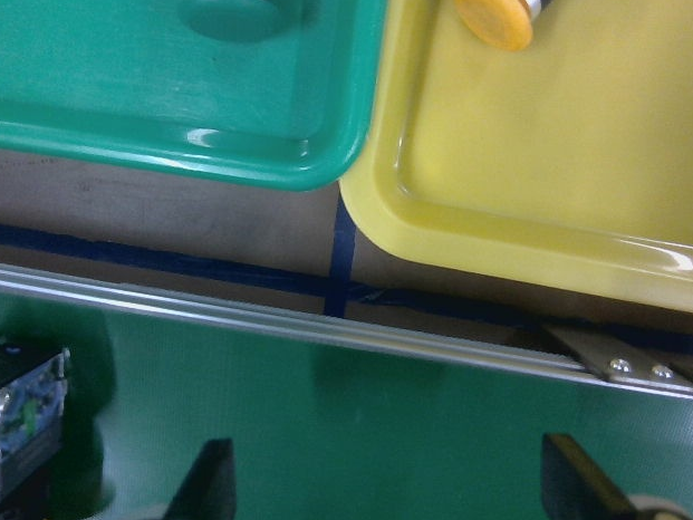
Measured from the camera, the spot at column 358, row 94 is 19.4 cm away.
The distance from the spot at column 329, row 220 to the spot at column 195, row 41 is 9.4 cm.
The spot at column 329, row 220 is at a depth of 23.6 cm.
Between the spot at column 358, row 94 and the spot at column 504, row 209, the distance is 8.4 cm.
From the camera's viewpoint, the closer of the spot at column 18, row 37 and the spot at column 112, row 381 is the spot at column 112, row 381.
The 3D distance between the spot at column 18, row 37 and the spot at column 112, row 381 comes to 15.7 cm.
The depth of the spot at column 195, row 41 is 21.9 cm.
